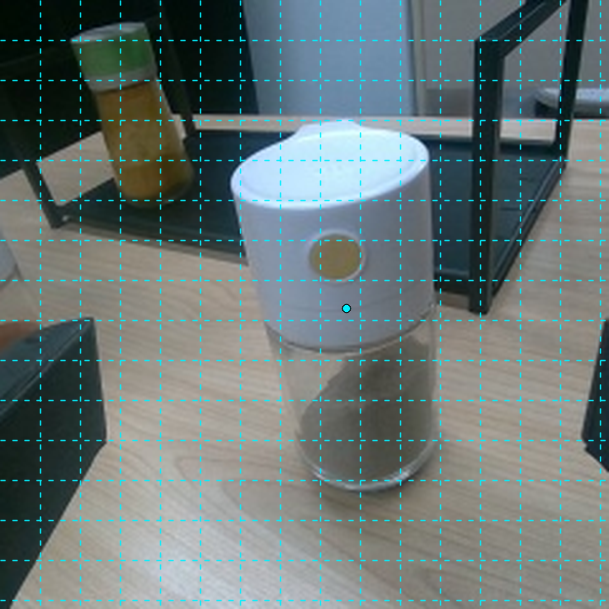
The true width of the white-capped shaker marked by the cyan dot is 55 mm.
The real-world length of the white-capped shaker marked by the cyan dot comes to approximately 136 mm.
